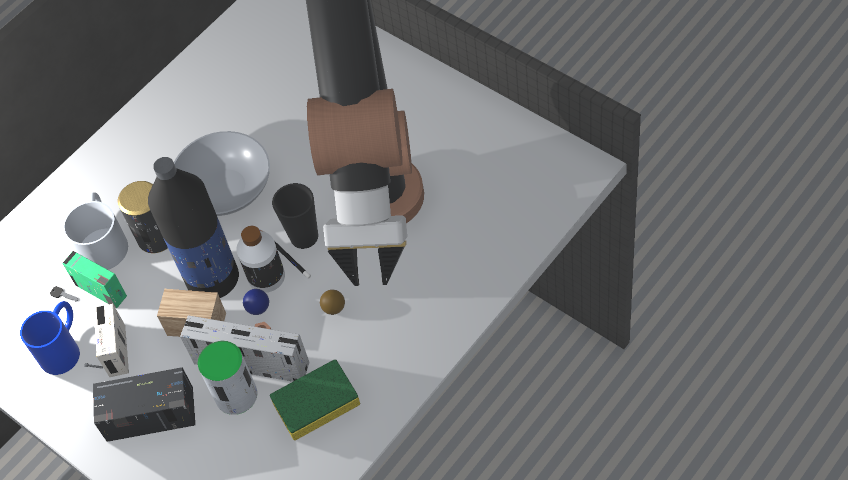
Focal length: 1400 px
Question: If I'm looking through this camera, how far away is the mug at [51, 339]? (Unit: meters) Roughly is fine.
Answer: 2.2

Question: If I'm looking through this camera, how far away is the bowl at [227, 168]? (Unit: meters) Roughly is fine.
Answer: 2.4

Question: If I'm looking through this camera, how far away is the can at [227, 377]? (Unit: meters) Roughly is fine.
Answer: 2.0

Question: If I'm looking through this camera, how far away is the point at [253, 374]? (Unit: meters) Roughly is fine.
Answer: 2.2

Question: If I'm looking through this camera, how far away is the point at [571, 318]? (Unit: meters) Roughly is fine.
Answer: 2.9

Question: If I'm looking through this camera, how far away is the point at [360, 295]? (Unit: meters) Roughly is fine.
Answer: 2.2

